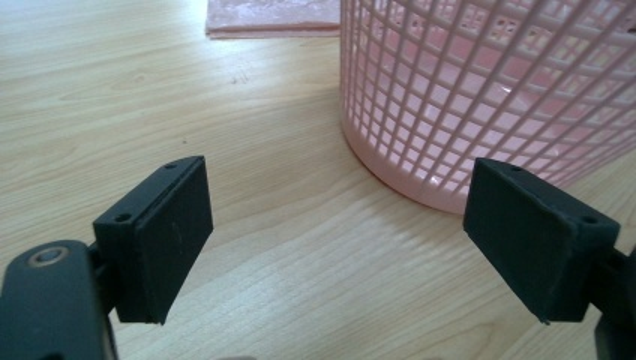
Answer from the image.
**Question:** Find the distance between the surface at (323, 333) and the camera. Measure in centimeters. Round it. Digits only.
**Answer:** 18

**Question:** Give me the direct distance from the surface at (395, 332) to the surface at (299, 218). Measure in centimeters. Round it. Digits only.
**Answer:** 9

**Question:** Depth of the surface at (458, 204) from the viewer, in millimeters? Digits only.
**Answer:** 214

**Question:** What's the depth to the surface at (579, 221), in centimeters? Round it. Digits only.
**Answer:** 7

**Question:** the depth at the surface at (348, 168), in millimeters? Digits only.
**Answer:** 245

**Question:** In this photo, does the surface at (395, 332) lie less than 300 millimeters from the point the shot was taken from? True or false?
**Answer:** true

